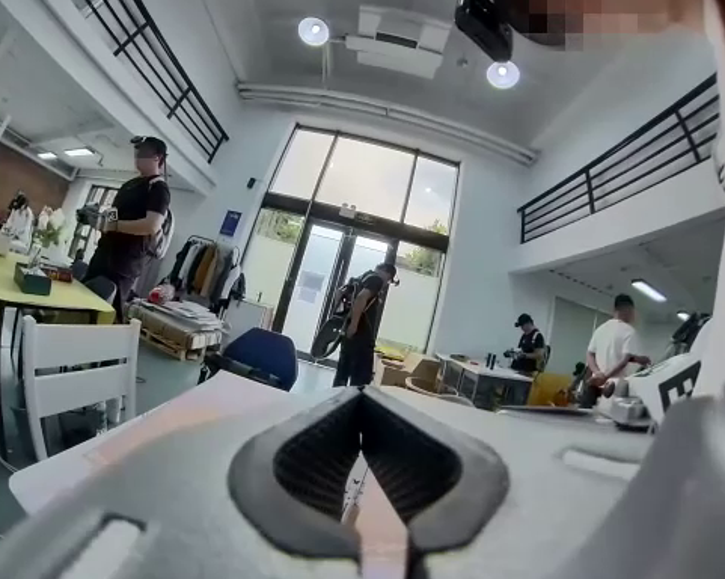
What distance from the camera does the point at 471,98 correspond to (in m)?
3.446

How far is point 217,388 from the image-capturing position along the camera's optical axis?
1.954 ft

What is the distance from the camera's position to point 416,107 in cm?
353.4

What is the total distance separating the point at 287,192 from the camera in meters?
3.978

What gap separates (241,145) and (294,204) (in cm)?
170.5

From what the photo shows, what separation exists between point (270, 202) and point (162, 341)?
289.1 centimetres

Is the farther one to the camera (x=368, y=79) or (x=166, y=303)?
(x=368, y=79)

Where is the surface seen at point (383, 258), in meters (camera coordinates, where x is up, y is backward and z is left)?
(0.542, -3.942, -0.370)

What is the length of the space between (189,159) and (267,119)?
193.6 cm

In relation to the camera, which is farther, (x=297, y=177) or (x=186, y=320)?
(x=297, y=177)

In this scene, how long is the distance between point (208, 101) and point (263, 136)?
122.8 cm

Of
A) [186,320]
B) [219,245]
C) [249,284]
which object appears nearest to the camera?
[186,320]

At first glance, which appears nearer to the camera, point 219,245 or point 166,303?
point 166,303

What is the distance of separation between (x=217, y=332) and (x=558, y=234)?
4.969m

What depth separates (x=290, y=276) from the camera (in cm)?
381.2

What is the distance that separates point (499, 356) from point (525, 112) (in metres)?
4.855

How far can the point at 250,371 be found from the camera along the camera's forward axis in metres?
1.081

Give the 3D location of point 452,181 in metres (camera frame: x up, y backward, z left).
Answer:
(2.166, -4.131, -1.830)

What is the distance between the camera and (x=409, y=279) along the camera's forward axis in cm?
394.3

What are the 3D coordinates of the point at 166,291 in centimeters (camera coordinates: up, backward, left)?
(-5.9, -249.2, 261.0)

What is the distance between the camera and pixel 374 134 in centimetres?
401.9

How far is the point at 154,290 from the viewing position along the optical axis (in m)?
2.382

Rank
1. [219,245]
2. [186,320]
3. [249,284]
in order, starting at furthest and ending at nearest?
[249,284] → [219,245] → [186,320]
